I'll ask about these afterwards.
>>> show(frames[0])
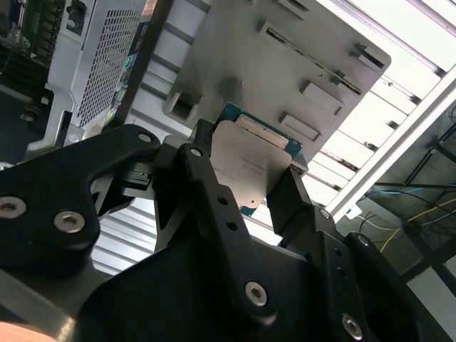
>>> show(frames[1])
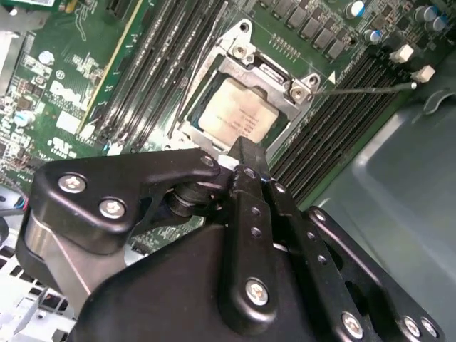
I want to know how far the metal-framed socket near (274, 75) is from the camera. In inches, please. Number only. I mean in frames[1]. 7.0
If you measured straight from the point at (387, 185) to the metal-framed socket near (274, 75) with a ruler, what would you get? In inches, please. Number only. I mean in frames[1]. 3.9
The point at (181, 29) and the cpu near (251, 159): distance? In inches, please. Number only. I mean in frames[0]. 10.1
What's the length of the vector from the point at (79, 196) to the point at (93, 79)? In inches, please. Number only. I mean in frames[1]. 5.6
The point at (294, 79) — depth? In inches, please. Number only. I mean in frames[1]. 7.2
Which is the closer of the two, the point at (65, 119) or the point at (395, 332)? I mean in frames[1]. point at (395, 332)
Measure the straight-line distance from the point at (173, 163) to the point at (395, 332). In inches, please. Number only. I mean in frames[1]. 3.4
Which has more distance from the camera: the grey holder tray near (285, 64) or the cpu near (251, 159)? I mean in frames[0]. grey holder tray
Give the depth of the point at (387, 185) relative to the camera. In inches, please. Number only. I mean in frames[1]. 7.0
